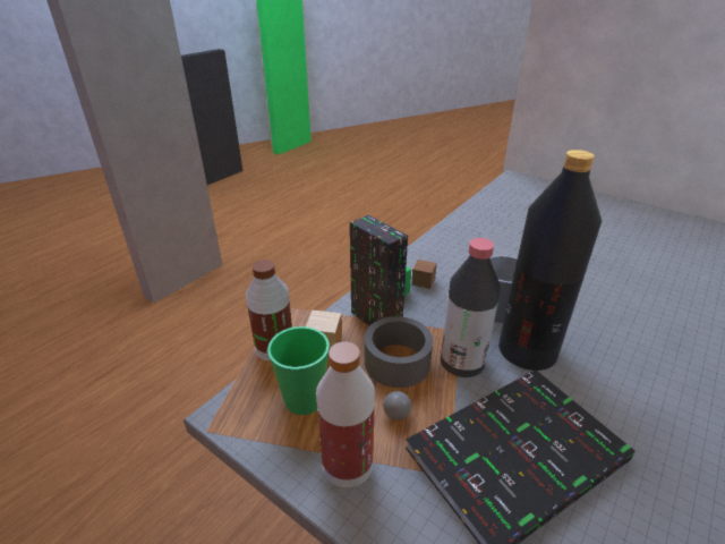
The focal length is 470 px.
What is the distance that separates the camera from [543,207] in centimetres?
57.6

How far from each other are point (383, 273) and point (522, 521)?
35.0 centimetres

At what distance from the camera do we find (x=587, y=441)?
0.569m

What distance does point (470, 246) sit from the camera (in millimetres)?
588

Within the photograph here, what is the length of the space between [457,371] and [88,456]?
1237mm

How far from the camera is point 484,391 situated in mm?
657

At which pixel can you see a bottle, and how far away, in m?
(267,306), 0.647 m

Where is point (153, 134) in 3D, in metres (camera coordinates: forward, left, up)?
(1.719, 0.762, 0.502)

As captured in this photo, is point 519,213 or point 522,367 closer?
point 522,367

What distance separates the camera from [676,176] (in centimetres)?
108.0

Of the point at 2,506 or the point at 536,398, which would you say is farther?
the point at 2,506

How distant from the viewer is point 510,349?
0.694 meters

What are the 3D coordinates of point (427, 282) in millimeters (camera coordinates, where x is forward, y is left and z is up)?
(849, -117, -19)

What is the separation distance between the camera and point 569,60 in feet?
3.626

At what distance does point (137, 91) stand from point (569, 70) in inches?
53.84

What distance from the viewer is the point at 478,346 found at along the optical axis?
2.116ft

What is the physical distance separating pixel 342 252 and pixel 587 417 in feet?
5.834

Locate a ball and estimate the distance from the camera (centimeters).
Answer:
[397,406], 59.5 centimeters

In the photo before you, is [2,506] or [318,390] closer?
[318,390]
